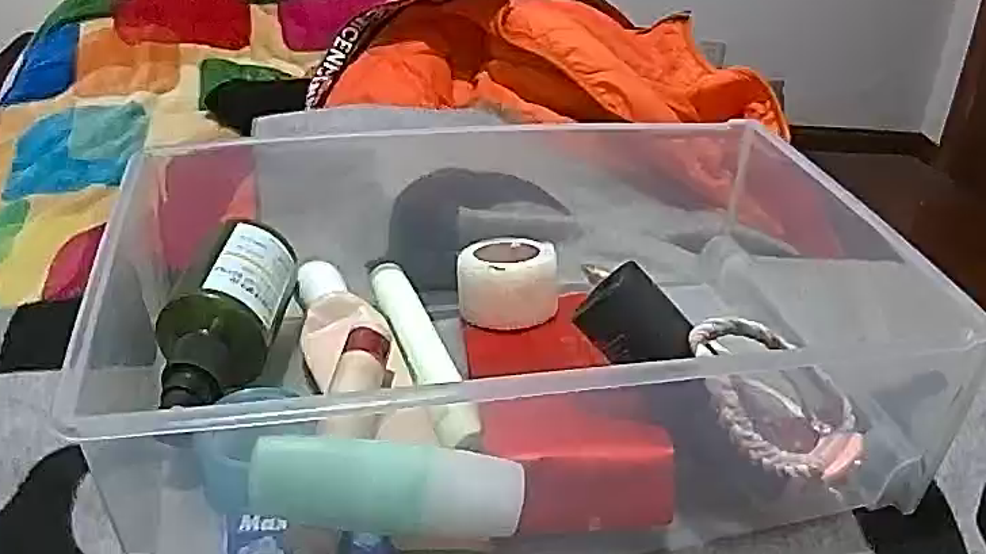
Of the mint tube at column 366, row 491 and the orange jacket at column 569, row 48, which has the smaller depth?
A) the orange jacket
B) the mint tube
B)
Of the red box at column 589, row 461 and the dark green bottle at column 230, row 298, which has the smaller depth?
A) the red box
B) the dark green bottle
A)
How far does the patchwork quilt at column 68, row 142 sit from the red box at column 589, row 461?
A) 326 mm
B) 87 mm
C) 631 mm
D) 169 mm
C)
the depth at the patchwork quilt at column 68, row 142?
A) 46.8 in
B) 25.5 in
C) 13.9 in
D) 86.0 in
B)
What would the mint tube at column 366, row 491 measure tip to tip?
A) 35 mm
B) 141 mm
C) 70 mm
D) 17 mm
C)
